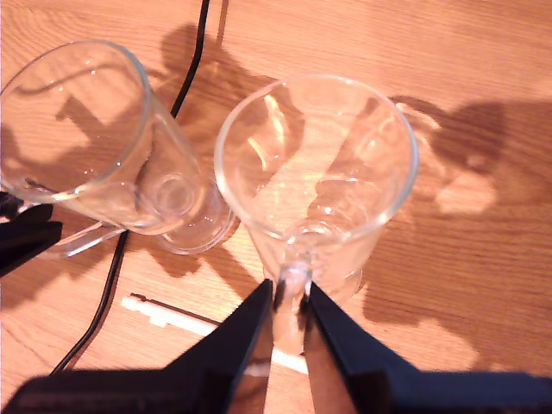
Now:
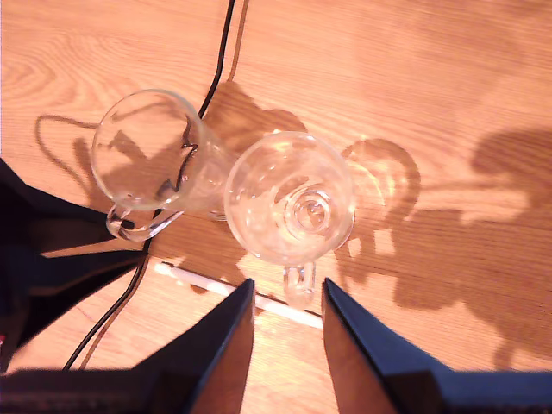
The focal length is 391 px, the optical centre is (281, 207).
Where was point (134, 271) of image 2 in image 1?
[97, 305]
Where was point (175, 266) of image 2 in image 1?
[147, 299]
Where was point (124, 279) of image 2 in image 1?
[86, 314]
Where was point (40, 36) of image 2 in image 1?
out of view
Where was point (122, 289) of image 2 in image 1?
[84, 327]
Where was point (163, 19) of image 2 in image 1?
out of view
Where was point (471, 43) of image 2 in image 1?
[521, 15]
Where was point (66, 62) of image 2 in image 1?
[11, 43]
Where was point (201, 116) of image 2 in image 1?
[177, 110]
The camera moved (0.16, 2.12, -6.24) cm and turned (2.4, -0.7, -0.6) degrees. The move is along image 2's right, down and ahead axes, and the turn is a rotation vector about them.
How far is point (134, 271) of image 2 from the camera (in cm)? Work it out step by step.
In image 1: (97, 305)
Lens distortion: small
Without the rotation = (97, 305) rotated by (-2.4, 0.7, 0.6) degrees = (100, 320)
Disparity in y = 320 - 271 = 49 px
Pixels from centre = 320 - 207 = 113 px
Depth = (focal length × move down - pixels from centre × move ahead) / disparity = (391 × 2.12 - 113 × (-6.24)) / 49 = (828.92 - (-705.12)) / 49 = 1534.04 / 49 = 31.3 cm
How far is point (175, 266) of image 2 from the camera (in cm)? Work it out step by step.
In image 1: (147, 299)
Lens distortion: small
Without the rotation = (147, 299) rotated by (-2.4, 0.7, 0.6) degrees = (150, 315)
Disparity in y = 315 - 266 = 49 px
Pixels from centre = 315 - 207 = 108 px
Depth = (focal length × move down - pixels from centre × move ahead) / disparity = (391 × 2.12 - 108 × (-6.24)) / 49 = (828.92 - (-673.92)) / 49 = 1502.84 / 49 = 30.7 cm
